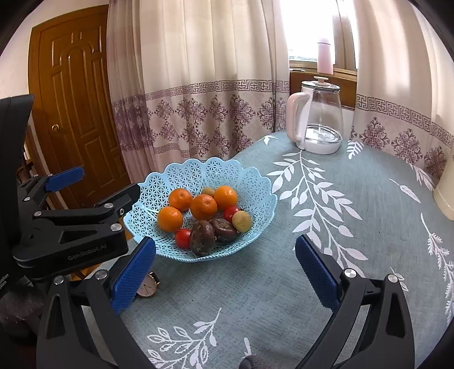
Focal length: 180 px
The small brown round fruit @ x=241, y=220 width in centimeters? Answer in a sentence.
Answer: I'd say 2.5 cm.
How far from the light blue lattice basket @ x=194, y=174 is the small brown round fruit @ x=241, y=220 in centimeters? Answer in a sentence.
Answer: I'd say 14.8 cm.
